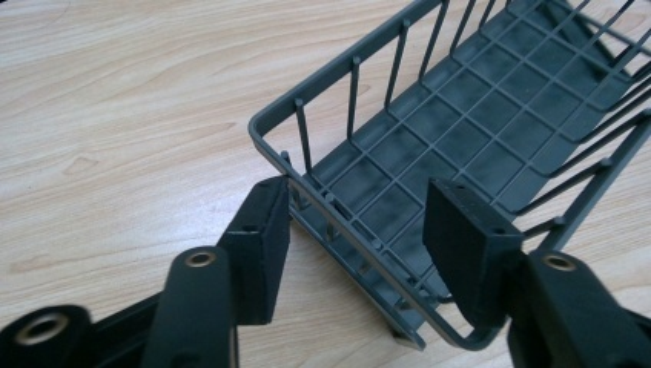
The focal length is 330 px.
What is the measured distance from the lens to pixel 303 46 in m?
0.26

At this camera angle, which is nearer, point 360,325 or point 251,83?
point 360,325

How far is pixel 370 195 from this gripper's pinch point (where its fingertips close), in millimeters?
82

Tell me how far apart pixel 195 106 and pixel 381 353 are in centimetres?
19.7

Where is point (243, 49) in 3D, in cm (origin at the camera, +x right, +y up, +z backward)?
(-6.3, 10.3, -25.5)

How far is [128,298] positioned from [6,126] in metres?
0.16

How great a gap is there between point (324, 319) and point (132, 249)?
4.70 inches

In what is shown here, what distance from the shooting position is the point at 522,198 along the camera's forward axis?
7.80 inches

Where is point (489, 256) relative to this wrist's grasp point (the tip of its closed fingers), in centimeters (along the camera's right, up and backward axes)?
(2.6, -0.8, 4.2)

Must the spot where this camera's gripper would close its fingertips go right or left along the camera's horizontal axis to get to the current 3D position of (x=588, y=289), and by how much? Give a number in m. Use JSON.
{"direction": "right", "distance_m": 0.037}

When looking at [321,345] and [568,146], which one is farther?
[568,146]

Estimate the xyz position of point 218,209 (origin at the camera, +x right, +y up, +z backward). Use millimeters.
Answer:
(-66, -15, -205)

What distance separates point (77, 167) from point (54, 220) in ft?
0.12

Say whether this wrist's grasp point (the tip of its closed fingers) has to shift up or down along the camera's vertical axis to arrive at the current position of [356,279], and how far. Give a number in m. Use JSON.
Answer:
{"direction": "down", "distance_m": 0.040}

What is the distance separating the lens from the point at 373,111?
232 millimetres

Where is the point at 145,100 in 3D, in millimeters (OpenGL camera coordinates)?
(-129, 60, -237)

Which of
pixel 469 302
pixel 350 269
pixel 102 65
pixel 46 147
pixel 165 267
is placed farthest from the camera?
pixel 102 65

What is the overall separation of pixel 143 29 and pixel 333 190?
0.683ft

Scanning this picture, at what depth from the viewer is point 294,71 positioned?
24.6cm

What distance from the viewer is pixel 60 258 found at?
19.3 cm

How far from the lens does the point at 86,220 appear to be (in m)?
0.20

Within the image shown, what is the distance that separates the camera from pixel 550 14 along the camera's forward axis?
0.23 m

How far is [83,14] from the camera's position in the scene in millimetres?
271

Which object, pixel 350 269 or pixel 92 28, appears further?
pixel 92 28

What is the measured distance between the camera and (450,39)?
257 mm

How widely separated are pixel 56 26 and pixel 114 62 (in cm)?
6.7

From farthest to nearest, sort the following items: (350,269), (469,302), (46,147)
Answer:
1. (46,147)
2. (350,269)
3. (469,302)
